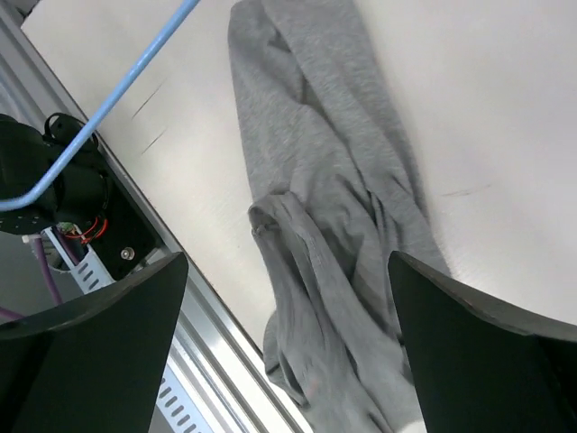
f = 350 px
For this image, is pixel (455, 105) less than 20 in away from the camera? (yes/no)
yes

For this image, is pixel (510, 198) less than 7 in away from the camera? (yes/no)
no

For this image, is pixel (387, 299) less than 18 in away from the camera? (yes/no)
yes

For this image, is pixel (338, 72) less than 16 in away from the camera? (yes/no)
yes

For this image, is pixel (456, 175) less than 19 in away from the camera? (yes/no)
yes

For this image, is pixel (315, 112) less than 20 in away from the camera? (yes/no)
yes

